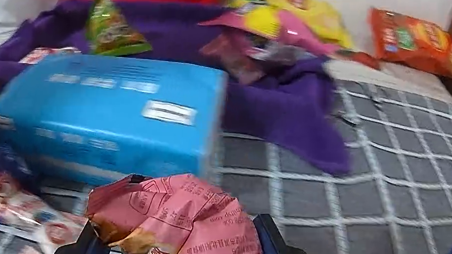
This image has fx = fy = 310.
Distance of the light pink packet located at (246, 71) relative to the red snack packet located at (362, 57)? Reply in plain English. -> distance from the red snack packet located at (362, 57) to the light pink packet located at (246, 71) is roughly 0.219 meters
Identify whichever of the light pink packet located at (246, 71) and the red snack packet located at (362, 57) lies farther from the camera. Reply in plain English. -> In terms of distance to the camera, between the light pink packet located at (246, 71) and the red snack packet located at (362, 57) the larger belongs to the red snack packet.
